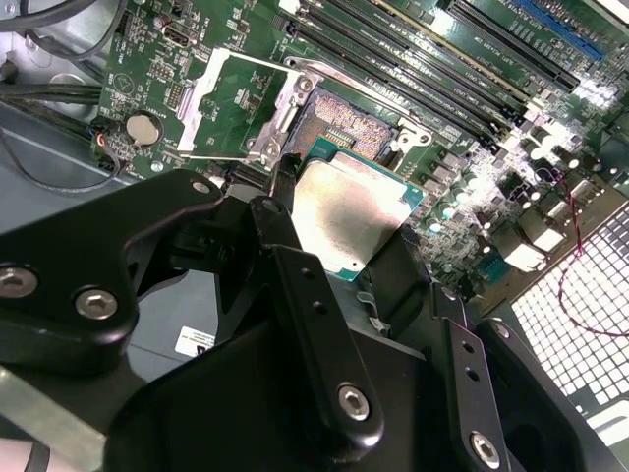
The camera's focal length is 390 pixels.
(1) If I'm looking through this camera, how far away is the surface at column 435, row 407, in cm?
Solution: Looks like 8.1 centimetres.
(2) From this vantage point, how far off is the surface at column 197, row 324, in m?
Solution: About 0.210 metres from the camera.
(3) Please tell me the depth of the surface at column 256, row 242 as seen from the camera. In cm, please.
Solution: About 10.1 centimetres from the camera.
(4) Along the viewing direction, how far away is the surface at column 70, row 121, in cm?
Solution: 26.3 centimetres.
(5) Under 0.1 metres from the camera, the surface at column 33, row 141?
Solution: no
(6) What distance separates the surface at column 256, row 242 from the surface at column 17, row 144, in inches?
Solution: Around 8.8 inches, point to point.
